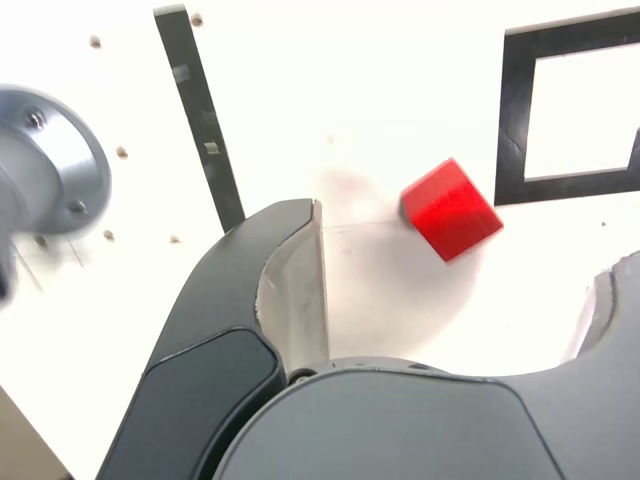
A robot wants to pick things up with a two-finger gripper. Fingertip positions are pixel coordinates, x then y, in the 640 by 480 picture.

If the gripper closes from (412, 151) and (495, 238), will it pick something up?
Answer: Yes

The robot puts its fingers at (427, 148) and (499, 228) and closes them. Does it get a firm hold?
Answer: Yes

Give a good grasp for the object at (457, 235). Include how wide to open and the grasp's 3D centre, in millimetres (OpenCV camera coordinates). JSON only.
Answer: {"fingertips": [[407, 232], [490, 173]], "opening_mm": 62, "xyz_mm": [83, -23, 250]}

